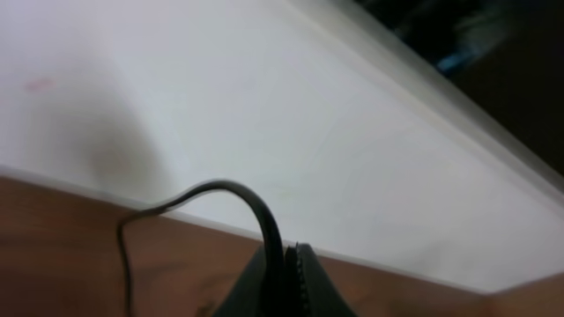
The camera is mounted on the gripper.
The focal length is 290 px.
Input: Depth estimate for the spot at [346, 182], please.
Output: 44.0 centimeters.
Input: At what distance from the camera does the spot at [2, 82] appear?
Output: 28.2 centimeters.
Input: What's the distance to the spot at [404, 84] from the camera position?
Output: 32.6 centimeters.
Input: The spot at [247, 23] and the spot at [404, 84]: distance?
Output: 18.7 centimeters.
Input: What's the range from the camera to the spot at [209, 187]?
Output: 42.3 centimeters.
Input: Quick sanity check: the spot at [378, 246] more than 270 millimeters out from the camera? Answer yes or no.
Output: Yes.
